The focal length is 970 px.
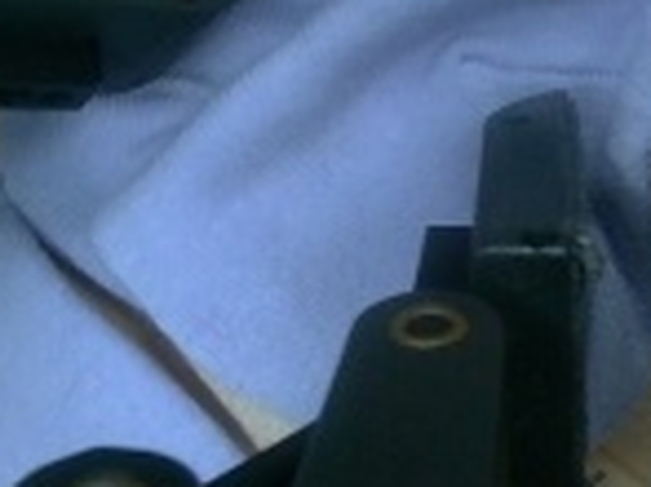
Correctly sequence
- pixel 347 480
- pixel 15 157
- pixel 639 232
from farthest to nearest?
pixel 15 157
pixel 639 232
pixel 347 480

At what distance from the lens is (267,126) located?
95mm

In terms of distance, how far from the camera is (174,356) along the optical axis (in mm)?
109

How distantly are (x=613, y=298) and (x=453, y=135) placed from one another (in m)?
0.023

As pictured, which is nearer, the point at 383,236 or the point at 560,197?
the point at 560,197

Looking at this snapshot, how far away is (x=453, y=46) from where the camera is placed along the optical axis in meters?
0.094

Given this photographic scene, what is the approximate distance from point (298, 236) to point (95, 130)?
0.026 meters

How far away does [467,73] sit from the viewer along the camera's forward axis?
9.5 cm

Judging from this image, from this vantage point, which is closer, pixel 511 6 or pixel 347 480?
pixel 347 480

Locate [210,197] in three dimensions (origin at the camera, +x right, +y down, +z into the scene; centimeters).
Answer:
(-1.1, -0.5, 9.7)

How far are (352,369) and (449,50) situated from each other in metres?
0.040

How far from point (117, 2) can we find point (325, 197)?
0.029m

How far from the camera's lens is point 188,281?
99 mm

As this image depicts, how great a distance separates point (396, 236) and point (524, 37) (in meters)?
0.024

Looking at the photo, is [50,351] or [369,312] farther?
[50,351]

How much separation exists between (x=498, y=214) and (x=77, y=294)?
0.190 ft

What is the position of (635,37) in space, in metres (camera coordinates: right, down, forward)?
(0.030, -0.020, 0.089)

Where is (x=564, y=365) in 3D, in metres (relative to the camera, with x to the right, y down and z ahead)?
(0.018, 0.009, 0.072)

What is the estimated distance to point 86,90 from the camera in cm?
10.0

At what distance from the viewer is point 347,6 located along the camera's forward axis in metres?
0.093

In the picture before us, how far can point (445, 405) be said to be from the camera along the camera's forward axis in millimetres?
62

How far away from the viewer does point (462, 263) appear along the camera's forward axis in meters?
0.078

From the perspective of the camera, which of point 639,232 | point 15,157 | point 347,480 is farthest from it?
point 15,157
